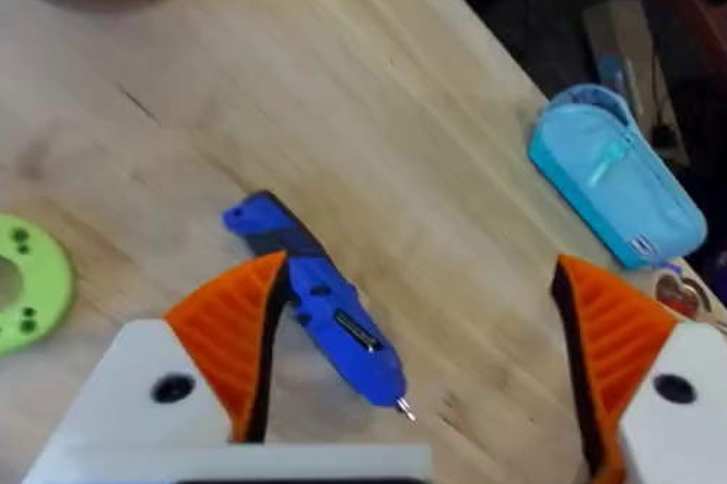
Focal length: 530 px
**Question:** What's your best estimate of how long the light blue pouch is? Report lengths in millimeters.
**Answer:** 239

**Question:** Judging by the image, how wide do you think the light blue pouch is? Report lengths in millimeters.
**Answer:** 106

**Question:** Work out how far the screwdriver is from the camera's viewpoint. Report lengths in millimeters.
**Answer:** 418

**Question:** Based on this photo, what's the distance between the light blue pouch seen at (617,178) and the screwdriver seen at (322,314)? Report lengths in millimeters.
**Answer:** 356

